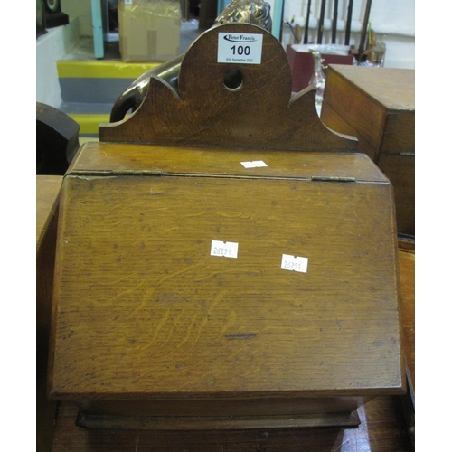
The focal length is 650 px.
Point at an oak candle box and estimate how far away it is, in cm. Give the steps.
Position in the image: (228, 299)
Edge pixels: (54, 288), (396, 288)
Apparent span = 396 - 54 = 342 px
Physical span ~ 35.0 cm
Depth = focal length * physical span / apparent span = 650 * 35.0 / 342 = 66.5 cm
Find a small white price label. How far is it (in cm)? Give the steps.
Position in the image: (240, 48)
Edge pixels: (218, 47), (261, 48)
Apparent span = sqrt((261 - 218)**2 + (48 - 47)**2) = 43 px
Physical span ~ 4.7 cm
Depth = focal length * physical span / apparent span = 650 * 4.7 / 43 = 71.0 cm
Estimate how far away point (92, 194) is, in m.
0.68
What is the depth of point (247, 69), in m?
0.72
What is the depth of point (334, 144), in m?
0.78
